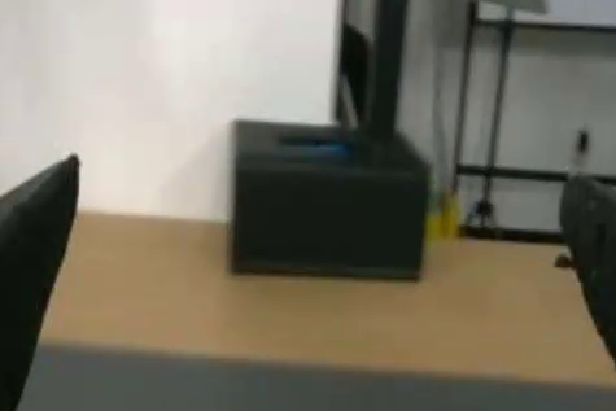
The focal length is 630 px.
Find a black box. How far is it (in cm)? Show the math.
Location: (328, 199)
Opposite edges: (234, 196), (428, 204)
Apparent size = √((428 - 234)² + (204 - 196)²) = 194 px
Actual size ≈ 19.8 cm
Depth = focal length × actual size / apparent size = 630 × 19.8 / 194 = 64.3 cm
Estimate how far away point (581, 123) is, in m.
3.142
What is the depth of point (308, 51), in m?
0.729
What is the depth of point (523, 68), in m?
3.056
